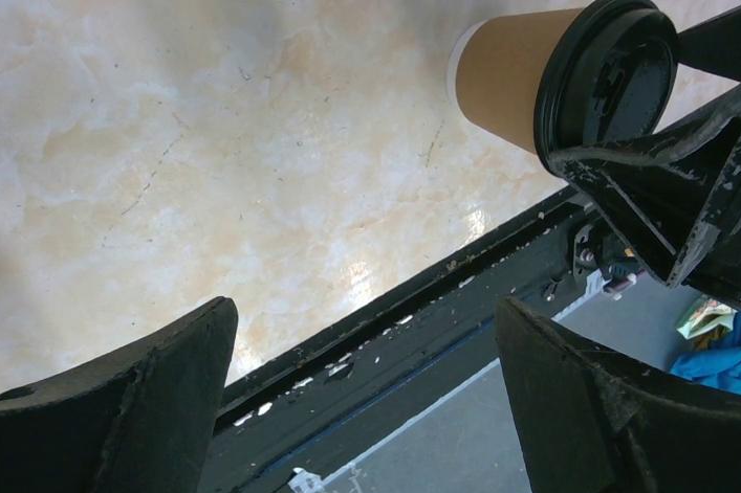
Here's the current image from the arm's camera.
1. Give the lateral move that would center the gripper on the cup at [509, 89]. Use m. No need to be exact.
0.08 to the right
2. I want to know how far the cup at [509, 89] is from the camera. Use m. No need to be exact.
0.23
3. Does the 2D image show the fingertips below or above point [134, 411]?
above
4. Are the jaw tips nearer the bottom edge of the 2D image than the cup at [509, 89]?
yes
